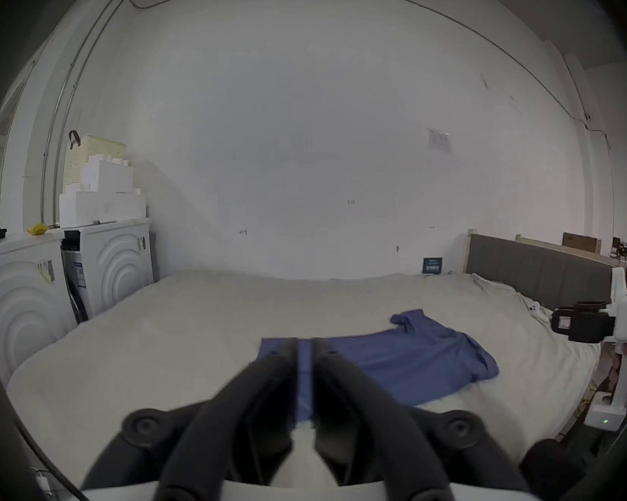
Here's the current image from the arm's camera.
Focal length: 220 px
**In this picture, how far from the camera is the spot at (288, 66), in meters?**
1.07 metres

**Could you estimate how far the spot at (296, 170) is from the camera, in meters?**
1.22 metres

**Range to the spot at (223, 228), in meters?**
1.23 metres

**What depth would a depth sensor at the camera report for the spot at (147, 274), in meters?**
1.04 metres

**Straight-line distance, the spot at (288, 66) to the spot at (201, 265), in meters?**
1.45 metres

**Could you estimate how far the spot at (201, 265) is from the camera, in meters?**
1.25 metres

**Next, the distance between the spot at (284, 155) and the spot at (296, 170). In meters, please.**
0.12 metres

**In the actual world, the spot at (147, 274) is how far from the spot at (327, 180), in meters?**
1.24 metres

